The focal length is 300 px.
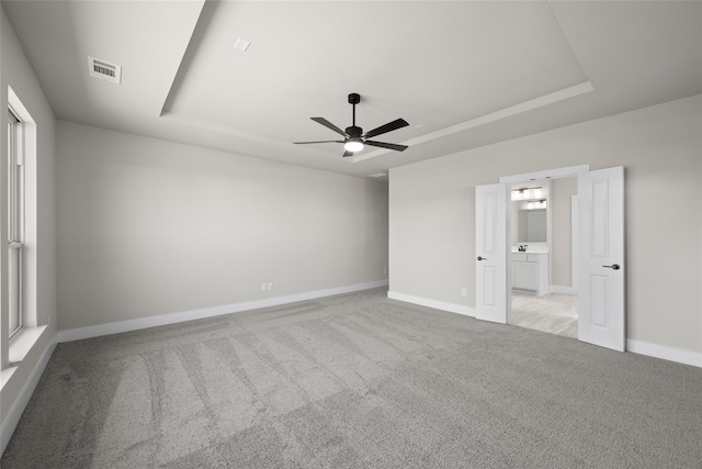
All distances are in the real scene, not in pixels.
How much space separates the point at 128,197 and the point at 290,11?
11.9 ft

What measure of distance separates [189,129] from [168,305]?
8.55ft

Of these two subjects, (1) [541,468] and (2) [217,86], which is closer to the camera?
(1) [541,468]

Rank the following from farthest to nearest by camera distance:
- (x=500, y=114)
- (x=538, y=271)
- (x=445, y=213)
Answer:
(x=538, y=271) > (x=445, y=213) > (x=500, y=114)

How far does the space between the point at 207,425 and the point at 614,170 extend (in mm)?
4827

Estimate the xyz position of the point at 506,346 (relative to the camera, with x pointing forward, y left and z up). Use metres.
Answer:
(3.58, -1.86, -1.34)

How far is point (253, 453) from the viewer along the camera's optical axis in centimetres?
183

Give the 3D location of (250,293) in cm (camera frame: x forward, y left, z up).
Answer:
(535, 180, -106)

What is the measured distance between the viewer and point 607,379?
2.77m

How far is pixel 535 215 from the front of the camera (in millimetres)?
7254

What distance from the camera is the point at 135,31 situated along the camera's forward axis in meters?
2.12

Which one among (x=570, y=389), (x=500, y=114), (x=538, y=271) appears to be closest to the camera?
(x=570, y=389)

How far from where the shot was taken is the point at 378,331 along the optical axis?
411 cm

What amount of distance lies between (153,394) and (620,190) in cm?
523

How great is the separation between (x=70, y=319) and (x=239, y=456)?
3.51 m

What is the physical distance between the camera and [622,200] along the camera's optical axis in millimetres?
3455

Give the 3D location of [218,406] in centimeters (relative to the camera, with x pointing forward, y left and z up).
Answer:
(232, 103, -134)

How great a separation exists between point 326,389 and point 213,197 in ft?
12.1

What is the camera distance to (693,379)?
9.08 feet

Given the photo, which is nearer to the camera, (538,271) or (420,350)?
(420,350)

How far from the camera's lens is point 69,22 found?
2053 mm

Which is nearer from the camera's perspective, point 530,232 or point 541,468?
point 541,468

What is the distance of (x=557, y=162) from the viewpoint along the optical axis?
4.05 m
